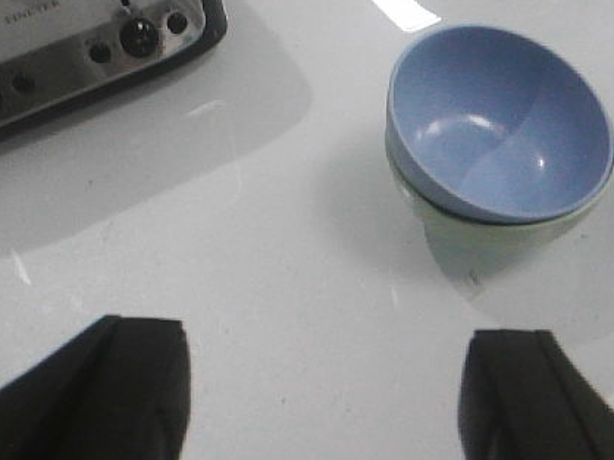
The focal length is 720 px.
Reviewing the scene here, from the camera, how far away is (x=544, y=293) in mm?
417

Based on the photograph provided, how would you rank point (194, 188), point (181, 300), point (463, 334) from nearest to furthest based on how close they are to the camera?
point (463, 334) → point (181, 300) → point (194, 188)

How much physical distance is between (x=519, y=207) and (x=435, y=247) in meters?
0.056

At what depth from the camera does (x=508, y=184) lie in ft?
1.478

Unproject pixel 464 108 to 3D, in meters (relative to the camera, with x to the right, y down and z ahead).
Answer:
(0.106, -0.081, 0.476)

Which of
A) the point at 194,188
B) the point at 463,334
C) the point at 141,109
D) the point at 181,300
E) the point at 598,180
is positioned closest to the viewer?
the point at 598,180

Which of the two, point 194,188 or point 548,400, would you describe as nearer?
point 548,400

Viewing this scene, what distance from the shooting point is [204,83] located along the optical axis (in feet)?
1.820

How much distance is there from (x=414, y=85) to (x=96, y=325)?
372 mm

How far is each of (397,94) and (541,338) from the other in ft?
1.116

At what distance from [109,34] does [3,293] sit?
0.190m

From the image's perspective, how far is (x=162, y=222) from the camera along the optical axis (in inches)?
18.64

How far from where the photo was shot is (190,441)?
1.260 ft

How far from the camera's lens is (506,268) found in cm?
42.9

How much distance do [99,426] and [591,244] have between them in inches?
15.57

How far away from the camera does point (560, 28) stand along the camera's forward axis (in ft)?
1.821

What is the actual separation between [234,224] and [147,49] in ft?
0.501

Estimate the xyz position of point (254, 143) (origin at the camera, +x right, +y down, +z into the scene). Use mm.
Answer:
(-37, -62, 511)

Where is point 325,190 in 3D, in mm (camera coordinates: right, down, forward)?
(12, -27, 480)

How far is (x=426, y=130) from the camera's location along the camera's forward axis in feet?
1.537

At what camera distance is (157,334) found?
112 mm

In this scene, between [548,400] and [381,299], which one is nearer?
[548,400]

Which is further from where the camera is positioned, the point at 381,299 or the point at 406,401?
the point at 381,299
